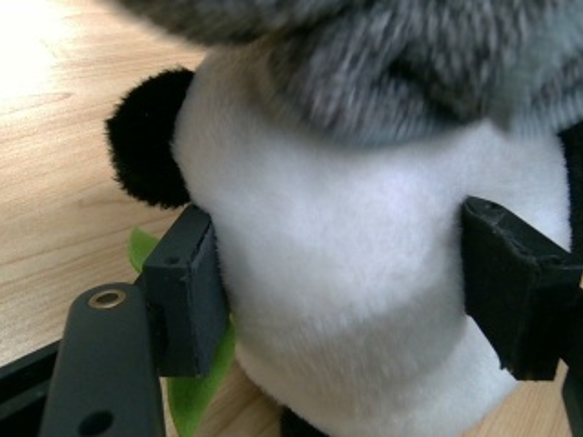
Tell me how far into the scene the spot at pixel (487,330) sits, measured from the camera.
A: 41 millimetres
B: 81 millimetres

B

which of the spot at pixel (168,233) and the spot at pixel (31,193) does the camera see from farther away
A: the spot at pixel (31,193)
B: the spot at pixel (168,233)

A

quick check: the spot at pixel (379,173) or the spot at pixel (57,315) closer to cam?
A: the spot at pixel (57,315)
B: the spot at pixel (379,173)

B

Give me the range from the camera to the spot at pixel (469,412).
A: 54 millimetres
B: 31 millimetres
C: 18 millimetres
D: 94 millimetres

D

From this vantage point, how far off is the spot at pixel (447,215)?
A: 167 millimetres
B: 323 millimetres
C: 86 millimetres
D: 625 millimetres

C

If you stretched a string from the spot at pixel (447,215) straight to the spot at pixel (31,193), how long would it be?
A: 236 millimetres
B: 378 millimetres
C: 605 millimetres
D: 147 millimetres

D

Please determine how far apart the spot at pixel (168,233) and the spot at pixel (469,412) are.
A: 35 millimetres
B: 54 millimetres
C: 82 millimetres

C

